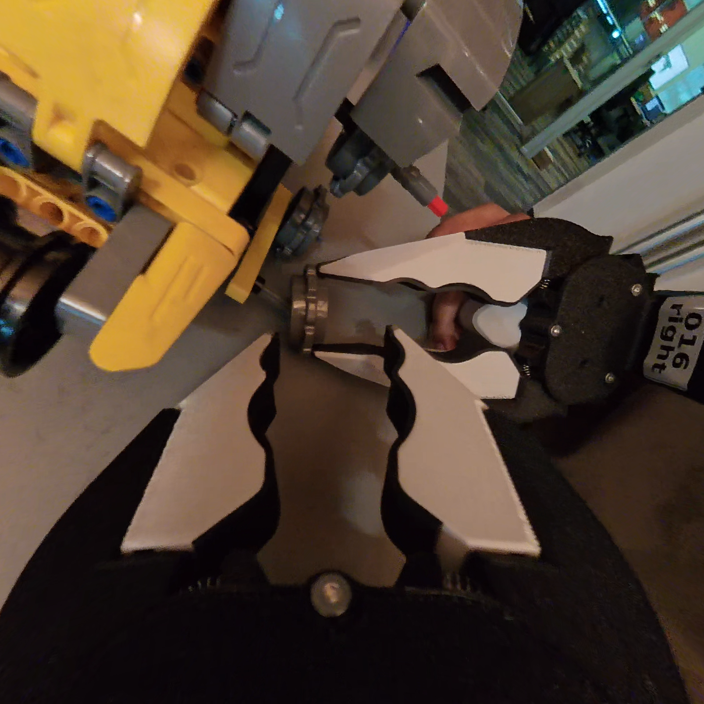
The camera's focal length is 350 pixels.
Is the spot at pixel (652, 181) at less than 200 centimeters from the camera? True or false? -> false
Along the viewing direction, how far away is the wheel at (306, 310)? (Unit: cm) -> around 14.9 centimeters
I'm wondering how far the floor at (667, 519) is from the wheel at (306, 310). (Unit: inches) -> around 9.5 inches
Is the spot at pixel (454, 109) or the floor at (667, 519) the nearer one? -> the spot at pixel (454, 109)
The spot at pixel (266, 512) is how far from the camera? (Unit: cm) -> around 6.8 centimeters
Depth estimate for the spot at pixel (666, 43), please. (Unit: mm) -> around 2809 millimeters
